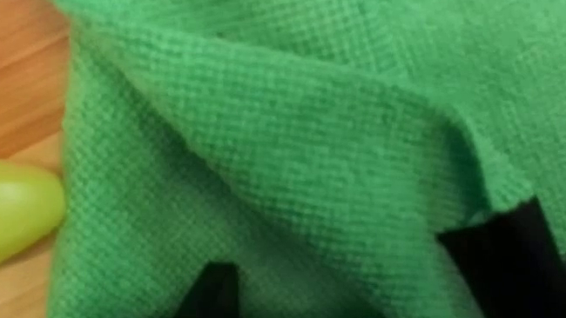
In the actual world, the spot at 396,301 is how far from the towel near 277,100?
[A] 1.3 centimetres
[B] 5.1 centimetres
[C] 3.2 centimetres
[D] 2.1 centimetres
B
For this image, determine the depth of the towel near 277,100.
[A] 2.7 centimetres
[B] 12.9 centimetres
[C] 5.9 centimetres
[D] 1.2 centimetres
B
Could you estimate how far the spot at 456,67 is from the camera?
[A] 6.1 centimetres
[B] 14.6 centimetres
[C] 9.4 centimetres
B
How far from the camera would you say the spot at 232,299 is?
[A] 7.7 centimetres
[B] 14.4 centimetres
B
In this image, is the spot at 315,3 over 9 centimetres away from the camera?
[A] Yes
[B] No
A
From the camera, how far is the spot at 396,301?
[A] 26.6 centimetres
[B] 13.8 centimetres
B
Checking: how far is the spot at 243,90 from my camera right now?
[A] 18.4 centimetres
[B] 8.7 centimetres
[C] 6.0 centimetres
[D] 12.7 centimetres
D
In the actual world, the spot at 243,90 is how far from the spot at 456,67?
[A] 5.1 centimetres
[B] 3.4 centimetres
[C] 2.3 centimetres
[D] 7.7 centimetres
A
